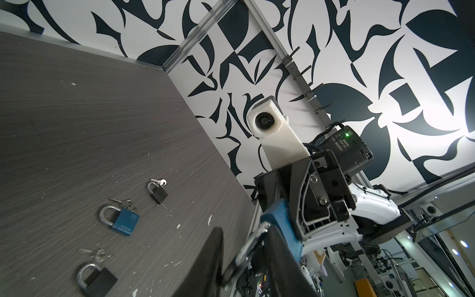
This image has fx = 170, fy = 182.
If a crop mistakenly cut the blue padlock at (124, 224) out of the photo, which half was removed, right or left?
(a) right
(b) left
b
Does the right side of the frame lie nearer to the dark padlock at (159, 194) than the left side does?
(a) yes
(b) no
b
